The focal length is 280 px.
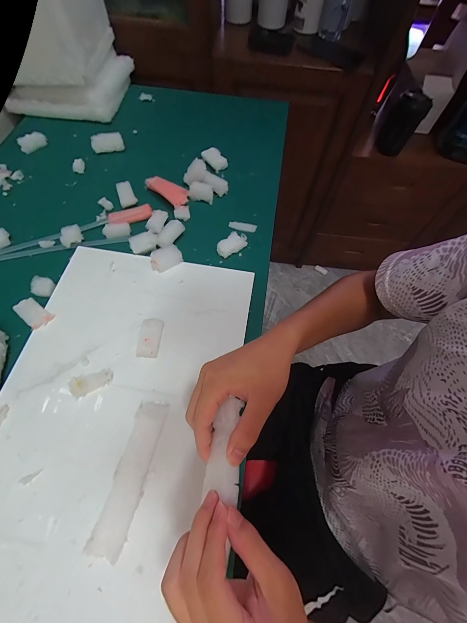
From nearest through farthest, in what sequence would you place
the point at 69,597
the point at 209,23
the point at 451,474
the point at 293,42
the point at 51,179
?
the point at 451,474
the point at 69,597
the point at 51,179
the point at 209,23
the point at 293,42

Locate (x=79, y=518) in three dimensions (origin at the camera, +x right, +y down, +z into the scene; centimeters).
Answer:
(-16.8, 22.6, 30.0)

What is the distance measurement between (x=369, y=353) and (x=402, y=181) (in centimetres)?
67.4

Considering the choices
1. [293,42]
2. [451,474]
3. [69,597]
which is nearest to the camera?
[451,474]

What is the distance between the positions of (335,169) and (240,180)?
53.0cm

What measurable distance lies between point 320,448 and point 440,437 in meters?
0.23

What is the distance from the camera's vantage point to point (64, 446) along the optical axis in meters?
0.33

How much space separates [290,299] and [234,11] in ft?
3.12

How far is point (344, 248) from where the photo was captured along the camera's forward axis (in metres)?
1.21

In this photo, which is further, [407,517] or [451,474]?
[407,517]

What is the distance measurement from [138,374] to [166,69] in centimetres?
80.2

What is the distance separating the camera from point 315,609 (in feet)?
1.25

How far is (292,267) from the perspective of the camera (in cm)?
134.0

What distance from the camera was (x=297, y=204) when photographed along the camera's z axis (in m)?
1.10

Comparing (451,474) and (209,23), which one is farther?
(209,23)

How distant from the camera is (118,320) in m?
0.40

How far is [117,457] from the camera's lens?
328mm

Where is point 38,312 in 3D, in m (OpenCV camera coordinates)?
(-0.280, 0.001, 0.396)

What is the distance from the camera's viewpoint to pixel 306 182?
99.8 centimetres

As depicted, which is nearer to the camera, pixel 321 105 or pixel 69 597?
pixel 69 597

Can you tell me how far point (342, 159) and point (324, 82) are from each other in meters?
0.24

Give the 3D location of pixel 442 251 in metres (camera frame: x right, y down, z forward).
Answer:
(0.211, -0.060, 0.278)

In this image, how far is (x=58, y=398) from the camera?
35.2cm
